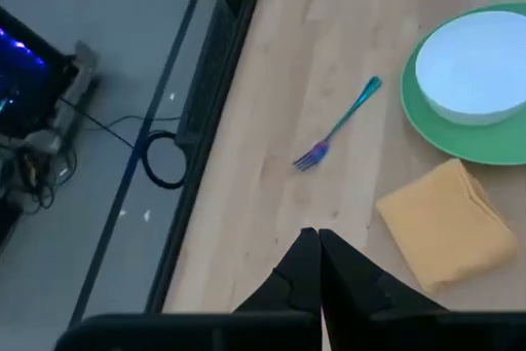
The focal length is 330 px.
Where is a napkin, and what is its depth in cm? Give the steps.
Position in the image: (454, 237)
Edge pixels: (420, 178), (475, 274)
Apparent size = √((475 - 420)² + (274 - 178)²) = 111 px
Physical size ≈ 12.8 cm
Depth = focal length · physical size / apparent size = 330 · 12.8 / 111 = 38.1 cm
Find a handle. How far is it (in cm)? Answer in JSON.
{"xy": [374, 82], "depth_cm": 54.1}
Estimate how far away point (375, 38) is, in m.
0.57
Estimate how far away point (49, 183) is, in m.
1.99
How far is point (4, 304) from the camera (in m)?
1.77
